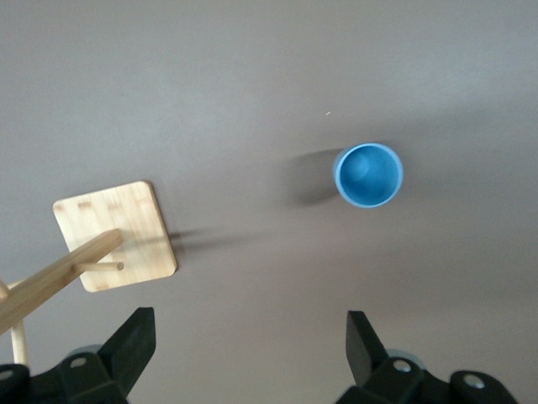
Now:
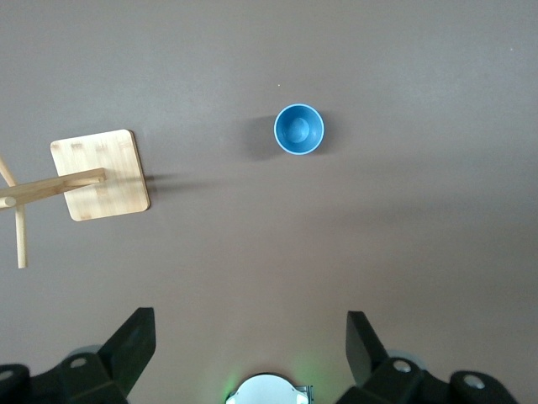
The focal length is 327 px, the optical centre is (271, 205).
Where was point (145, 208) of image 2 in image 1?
[171, 272]
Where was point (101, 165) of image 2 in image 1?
[115, 225]
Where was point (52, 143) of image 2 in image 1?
[55, 204]
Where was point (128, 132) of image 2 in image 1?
[145, 184]
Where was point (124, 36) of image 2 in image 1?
[133, 67]
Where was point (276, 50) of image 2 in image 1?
[324, 69]
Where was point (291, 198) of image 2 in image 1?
[348, 247]
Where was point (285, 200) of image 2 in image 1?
[341, 251]
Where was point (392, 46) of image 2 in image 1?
[470, 53]
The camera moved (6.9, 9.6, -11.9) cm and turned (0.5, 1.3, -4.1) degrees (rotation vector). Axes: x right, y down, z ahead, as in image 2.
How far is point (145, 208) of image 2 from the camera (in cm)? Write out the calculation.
Same point in image 1: (171, 272)
Lens distortion: small
Without the rotation = (171, 272) rotated by (-0.5, -1.3, 4.1) degrees = (158, 268)
Parallax in y = 268 - 208 = 60 px
Pixels from centre = 268 - 205 = 63 px
Depth = (focal length * move down - pixels from centre * move ahead) / parallax = (327 * 9.6 - 63 * (-11.9)) / 60 = (3139.2 - (-749.7)) / 60 = 3888.9 / 60 = 64.8 cm
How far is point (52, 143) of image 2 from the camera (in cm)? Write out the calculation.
Same point in image 1: (55, 204)
Lens distortion: small
Without the rotation = (55, 204) rotated by (-0.5, -1.3, 4.1) degrees = (45, 191)
Parallax in y = 191 - 143 = 48 px
Pixels from centre = 191 - 205 = -14 px
Depth = (focal length * move down - pixels from centre * move ahead) / parallax = (327 * 9.6 - (-14) * (-11.9)) / 48 = (3139.2 - 166.6) / 48 = 2972.6 / 48 = 61.9 cm
